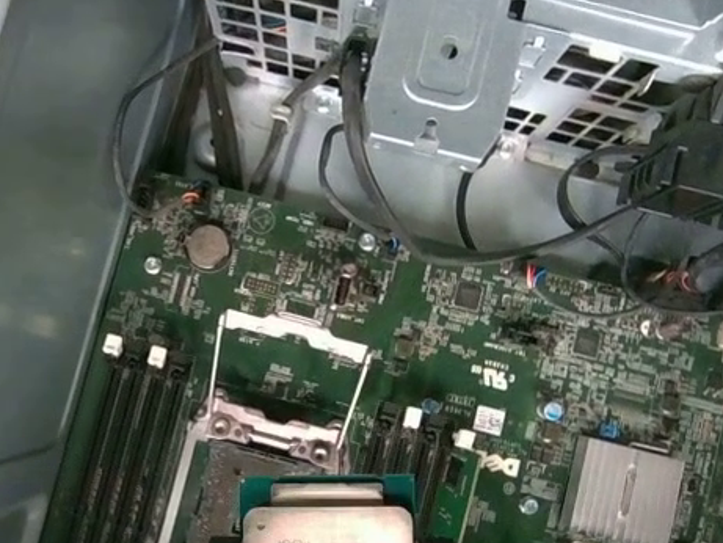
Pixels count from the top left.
<question>Quick check: width of the silver heatsink at [623, 488], in mm? Reply in plain English.</question>
<answer>The silver heatsink at [623, 488] measures 47 millimeters across.</answer>
